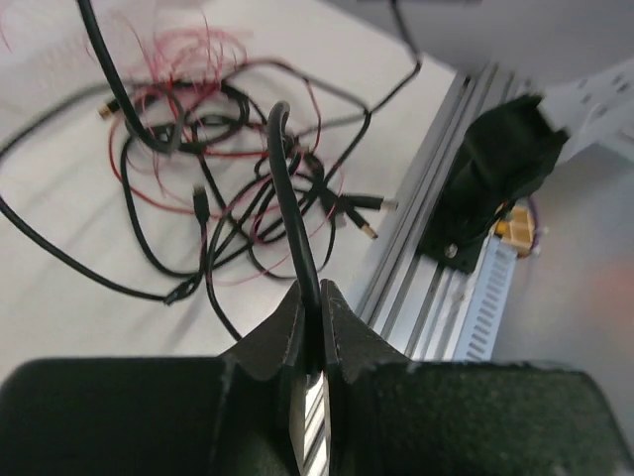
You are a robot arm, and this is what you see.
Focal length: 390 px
Query: Find the depth of the spot at (x=542, y=42). Use inches.
Result: about 22.9 in
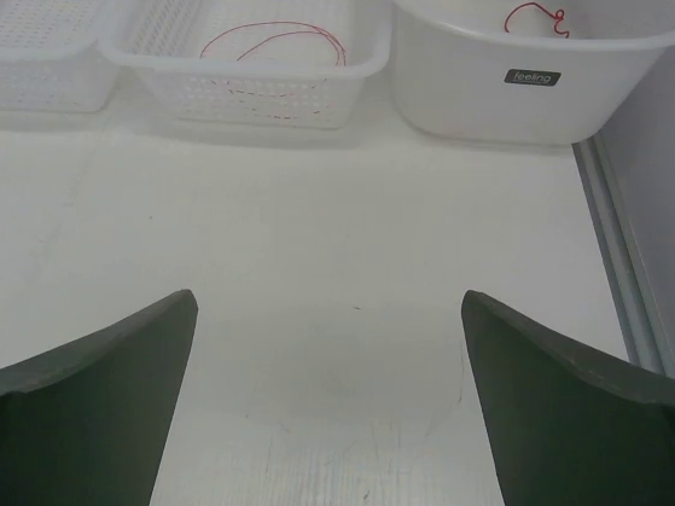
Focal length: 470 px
Query: Find the depth of the spot at (x=304, y=478). Use inches.
Result: about 13.3 in
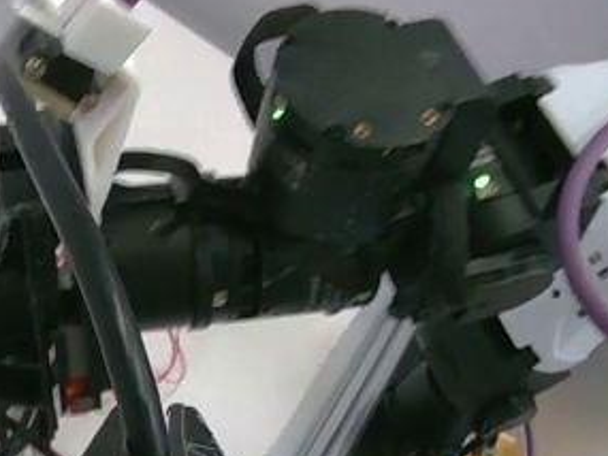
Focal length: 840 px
Query: Find the depth of the spot at (x=551, y=331). Use inches.
Result: about 20.3 in
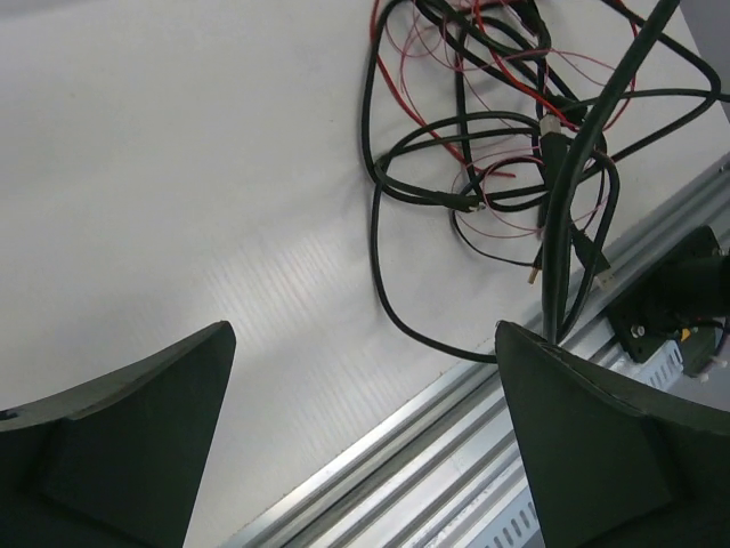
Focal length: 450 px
Query: Find the depth of the spot at (x=156, y=508). Use inches.
Result: about 3.9 in
